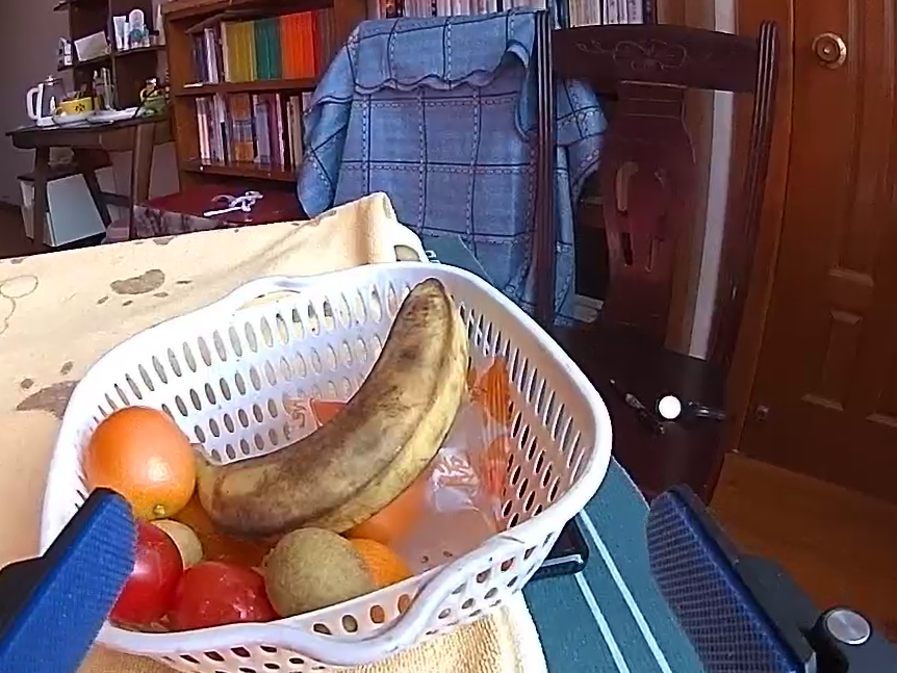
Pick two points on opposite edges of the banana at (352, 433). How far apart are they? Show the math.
True size ≈ 9.9 cm
Edge pixels: (228, 532), (468, 342)
Size in pixels = √((468 − 228)² + (532 − 342)²) = 306 px
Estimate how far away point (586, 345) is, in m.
1.03
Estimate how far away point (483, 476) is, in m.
0.21
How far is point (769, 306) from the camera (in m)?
1.22
